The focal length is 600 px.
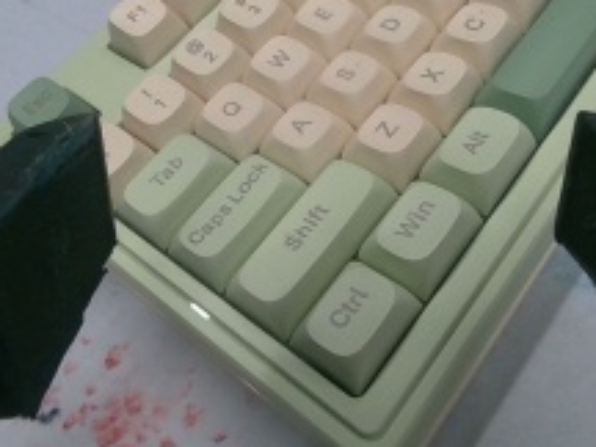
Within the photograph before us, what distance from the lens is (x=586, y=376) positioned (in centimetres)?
12.9

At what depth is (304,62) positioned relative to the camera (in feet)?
0.503

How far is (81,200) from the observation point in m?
0.092

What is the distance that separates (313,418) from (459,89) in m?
0.080

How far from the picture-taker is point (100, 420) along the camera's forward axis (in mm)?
152

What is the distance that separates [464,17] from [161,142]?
0.273 feet

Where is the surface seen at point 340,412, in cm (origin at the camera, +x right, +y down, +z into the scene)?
(0.8, 3.6, 11.6)

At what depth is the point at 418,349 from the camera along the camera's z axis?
11.9 centimetres

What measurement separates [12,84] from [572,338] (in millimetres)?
213

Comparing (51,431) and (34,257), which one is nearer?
(34,257)

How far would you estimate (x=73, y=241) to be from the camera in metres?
0.089

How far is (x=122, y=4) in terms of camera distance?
0.561ft

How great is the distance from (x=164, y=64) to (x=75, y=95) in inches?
1.01

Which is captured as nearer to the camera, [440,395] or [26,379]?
[26,379]

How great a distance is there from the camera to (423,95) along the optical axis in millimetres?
138

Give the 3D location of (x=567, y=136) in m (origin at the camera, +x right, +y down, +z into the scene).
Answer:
(0.061, -0.020, 0.134)

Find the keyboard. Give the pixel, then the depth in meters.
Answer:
(343, 326), 0.117 meters

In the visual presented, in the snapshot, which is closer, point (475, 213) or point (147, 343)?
point (475, 213)
